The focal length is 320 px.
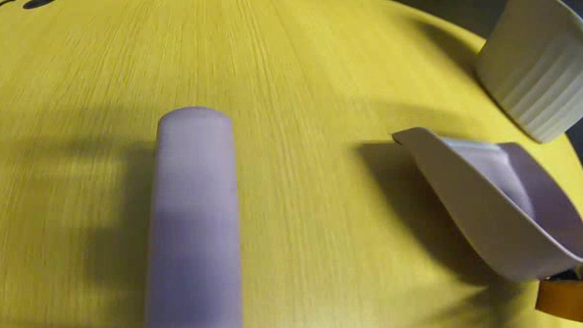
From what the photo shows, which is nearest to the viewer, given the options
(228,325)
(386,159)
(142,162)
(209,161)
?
(228,325)

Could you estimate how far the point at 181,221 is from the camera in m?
0.116

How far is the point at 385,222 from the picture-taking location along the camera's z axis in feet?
0.712

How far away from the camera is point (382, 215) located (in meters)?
0.220

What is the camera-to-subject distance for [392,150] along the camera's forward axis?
0.260 m

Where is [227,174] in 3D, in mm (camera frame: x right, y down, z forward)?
(-29, 5, 140)

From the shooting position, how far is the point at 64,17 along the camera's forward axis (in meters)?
0.280

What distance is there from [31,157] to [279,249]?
0.188m

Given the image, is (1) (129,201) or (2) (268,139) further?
(2) (268,139)

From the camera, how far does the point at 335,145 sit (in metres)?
0.244

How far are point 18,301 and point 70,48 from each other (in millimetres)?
276

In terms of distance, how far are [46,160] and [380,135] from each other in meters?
0.264

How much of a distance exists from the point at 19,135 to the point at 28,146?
0.020 meters

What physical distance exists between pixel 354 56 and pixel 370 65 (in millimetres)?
20

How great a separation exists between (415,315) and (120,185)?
0.222 metres

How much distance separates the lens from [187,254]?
0.109m

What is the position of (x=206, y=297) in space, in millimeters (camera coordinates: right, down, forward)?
(-29, 55, 102)

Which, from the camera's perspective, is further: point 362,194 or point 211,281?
point 362,194

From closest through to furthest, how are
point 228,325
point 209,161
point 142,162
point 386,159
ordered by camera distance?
point 228,325 < point 209,161 < point 142,162 < point 386,159

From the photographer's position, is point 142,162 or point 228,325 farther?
point 142,162

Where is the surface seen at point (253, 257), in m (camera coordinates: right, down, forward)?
(-0.020, 0.062, 0.175)

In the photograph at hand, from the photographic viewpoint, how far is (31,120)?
0.602 feet

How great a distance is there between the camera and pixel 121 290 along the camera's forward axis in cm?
13.8
